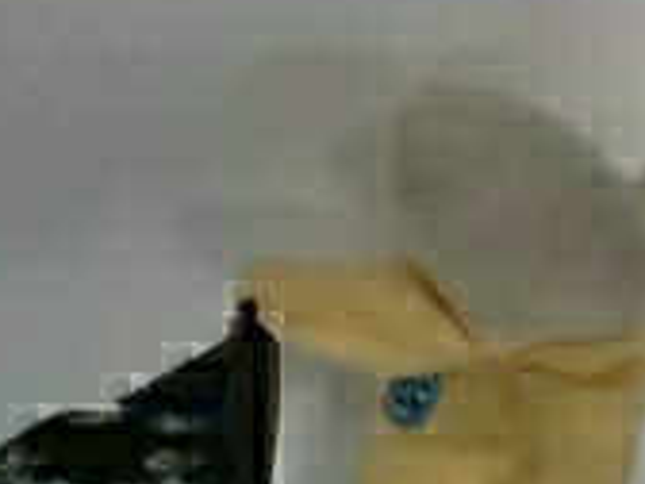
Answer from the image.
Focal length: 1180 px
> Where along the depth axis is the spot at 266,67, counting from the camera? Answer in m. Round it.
0.23
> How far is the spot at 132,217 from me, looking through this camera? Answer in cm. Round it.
23
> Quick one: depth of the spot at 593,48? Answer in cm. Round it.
23
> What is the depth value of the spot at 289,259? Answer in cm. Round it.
23
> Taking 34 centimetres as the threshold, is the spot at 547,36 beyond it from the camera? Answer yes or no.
No
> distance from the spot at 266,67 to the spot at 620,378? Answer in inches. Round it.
4
